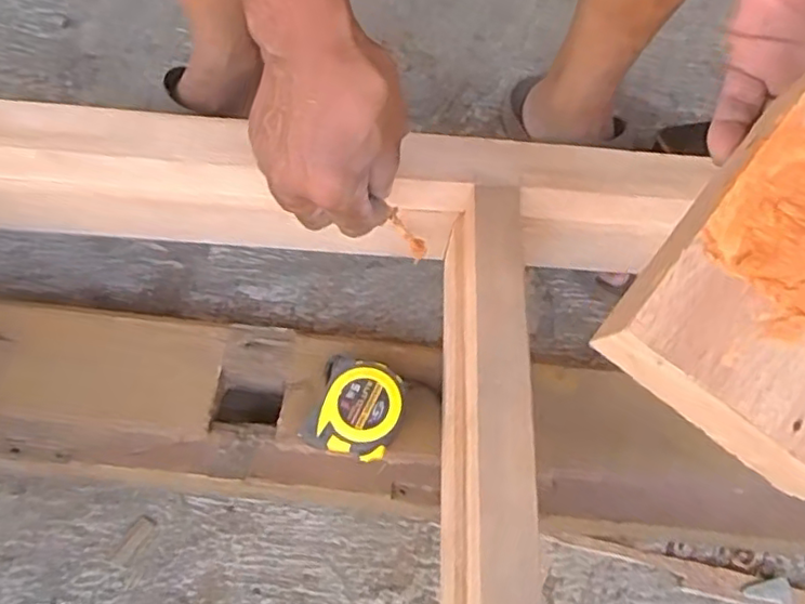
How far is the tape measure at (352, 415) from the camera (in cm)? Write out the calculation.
Opposite edges: (376, 361), (340, 454)
Physical span ≈ 7.3 cm
Span in pixels = √((376 - 340)² + (454 - 361)²) = 100 px
Focal length ≈ 670 px
Depth = focal length · physical span / span in pixels = 670 · 7.3 / 100 = 48.9 cm
